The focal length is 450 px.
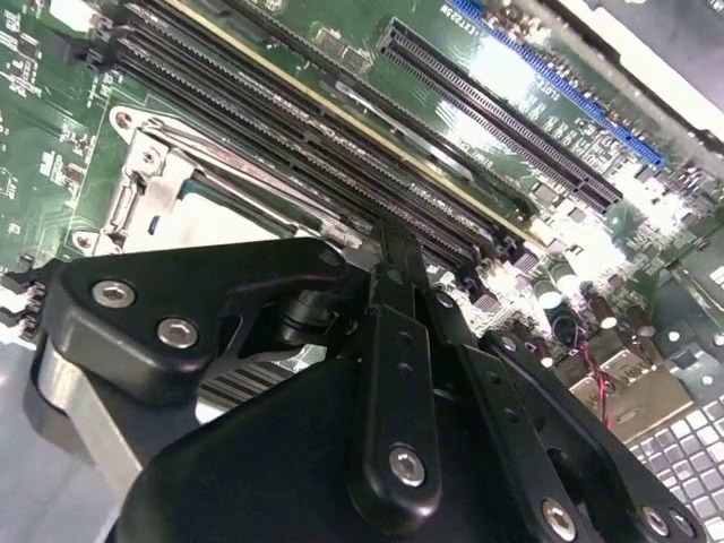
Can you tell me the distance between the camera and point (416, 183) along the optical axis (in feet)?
0.500

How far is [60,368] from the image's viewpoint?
0.070 m

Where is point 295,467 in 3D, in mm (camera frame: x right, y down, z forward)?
(-9, 28, 62)

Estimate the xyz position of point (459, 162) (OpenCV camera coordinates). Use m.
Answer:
(0.033, -0.036, 0.149)

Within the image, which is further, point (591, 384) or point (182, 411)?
point (591, 384)

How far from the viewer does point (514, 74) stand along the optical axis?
133 mm

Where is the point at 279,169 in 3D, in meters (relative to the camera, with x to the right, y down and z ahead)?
(-0.027, -0.034, 0.153)

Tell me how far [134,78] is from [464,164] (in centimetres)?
10.8

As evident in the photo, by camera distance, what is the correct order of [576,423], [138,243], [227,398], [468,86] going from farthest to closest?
[227,398] > [138,243] > [468,86] > [576,423]

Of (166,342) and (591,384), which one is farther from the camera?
(591,384)

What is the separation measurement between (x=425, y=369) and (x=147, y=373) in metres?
0.048

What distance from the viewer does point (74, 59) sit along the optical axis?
0.401 ft

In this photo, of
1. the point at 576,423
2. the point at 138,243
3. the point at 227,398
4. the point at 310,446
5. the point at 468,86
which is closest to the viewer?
the point at 310,446

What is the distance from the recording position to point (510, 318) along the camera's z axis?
0.606 feet

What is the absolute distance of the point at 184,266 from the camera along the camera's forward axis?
0.278 feet

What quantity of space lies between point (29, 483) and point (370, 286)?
0.157m

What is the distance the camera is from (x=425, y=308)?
0.387 feet

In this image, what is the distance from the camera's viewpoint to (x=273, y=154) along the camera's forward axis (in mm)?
150

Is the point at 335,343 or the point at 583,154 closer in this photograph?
the point at 335,343

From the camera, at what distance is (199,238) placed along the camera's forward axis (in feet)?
0.534

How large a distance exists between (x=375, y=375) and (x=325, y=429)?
1.3cm

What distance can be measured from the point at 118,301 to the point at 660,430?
0.182m

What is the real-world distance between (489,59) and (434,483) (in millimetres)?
118
